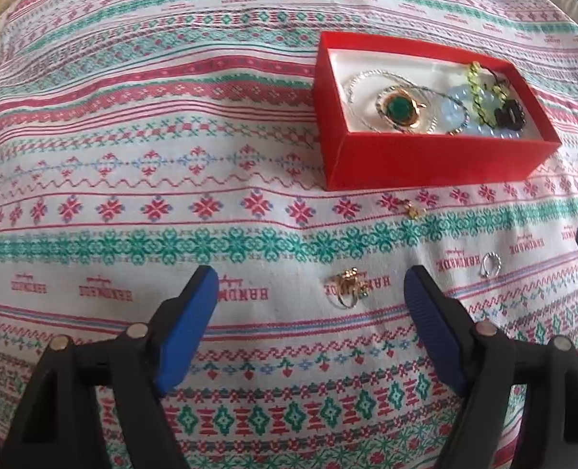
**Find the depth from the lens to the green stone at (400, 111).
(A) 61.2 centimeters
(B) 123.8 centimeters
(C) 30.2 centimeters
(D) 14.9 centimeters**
D

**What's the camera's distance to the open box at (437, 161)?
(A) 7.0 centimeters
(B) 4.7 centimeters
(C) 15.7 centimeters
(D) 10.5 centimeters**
C

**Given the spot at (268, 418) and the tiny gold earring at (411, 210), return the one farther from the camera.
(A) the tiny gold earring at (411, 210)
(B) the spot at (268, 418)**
A

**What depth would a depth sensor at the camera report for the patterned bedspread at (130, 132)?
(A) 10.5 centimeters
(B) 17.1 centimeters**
B

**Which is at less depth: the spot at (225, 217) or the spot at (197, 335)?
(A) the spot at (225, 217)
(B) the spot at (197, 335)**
B

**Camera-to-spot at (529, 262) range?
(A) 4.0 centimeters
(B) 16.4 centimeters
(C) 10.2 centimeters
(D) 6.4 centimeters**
B

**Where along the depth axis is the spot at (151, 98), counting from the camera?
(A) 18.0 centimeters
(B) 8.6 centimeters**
A

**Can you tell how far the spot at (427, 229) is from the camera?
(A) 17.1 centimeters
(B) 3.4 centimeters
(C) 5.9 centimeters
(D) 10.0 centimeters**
A

